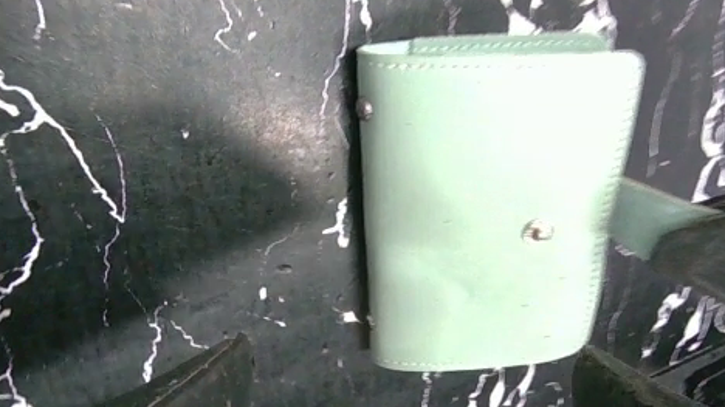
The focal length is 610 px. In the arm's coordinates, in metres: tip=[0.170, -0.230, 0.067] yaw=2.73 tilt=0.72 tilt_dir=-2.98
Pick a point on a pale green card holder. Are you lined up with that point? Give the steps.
Pale green card holder: pixel (494, 133)
Spot straight below the gripper: (305, 272)
Gap right in the image ≈ 0.044 m
Gap up in the image ≈ 0.043 m
Image right, in the arm's axes = (cos(yaw), sin(yaw)) = (cos(2.73), sin(2.73)) = (-0.916, 0.400)
Image up, in the arm's axes = (-sin(yaw), cos(yaw)) = (-0.400, -0.916)
Move = gap right * image right + gap up * image up = 0.044 * (-0.916, 0.400) + 0.043 * (-0.400, -0.916) = (-0.058, -0.022) m
Target = tip + move = (0.170, -0.230) + (-0.058, -0.022) = (0.112, -0.252) m
Distance to move = sqrt((-0.058)^2 + (-0.022)^2) = 0.062 m
Lined up (within 0.02 m)? 0.062 >= 0.02, so no
